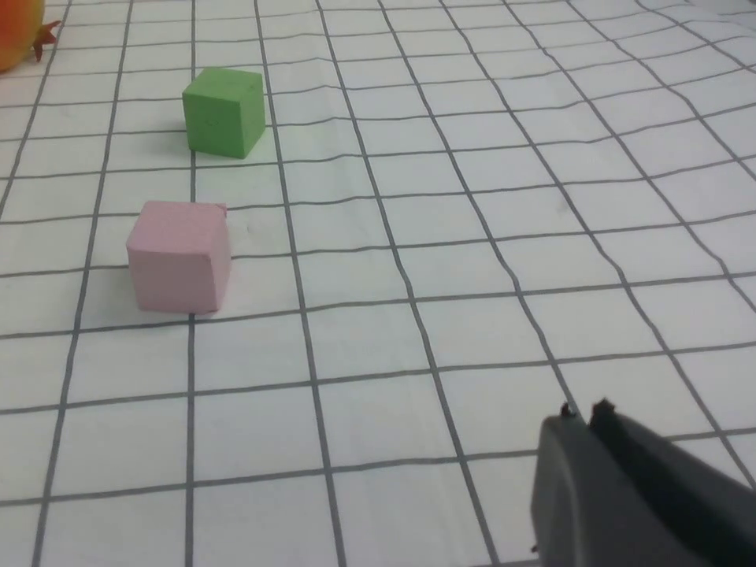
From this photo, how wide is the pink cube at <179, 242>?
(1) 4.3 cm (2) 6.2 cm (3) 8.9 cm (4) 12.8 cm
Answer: 1
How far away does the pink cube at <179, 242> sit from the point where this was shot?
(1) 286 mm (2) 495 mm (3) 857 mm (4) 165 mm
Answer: 1
